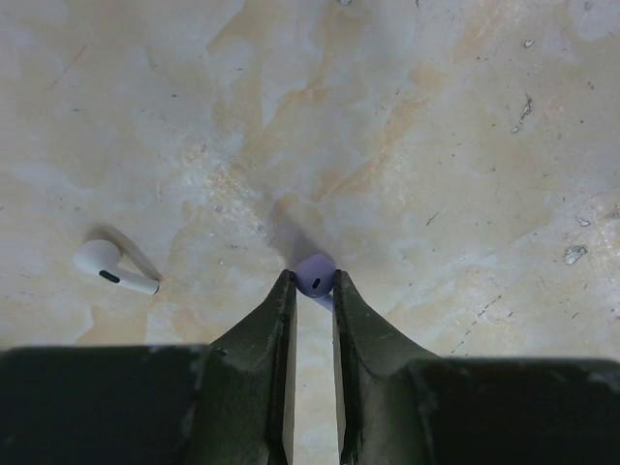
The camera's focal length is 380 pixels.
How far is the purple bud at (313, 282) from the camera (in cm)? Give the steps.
Real size: about 1.8 cm
Edges: (312, 300), (317, 253)
Size in the image = sqrt((317 - 312)^2 + (300 - 253)^2) = 47 px
Depth = focal length * real size / size in the image = 380 * 1.8 / 47 = 14.6 cm
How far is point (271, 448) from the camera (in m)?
0.071
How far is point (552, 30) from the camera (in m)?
0.110
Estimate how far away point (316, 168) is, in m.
0.132
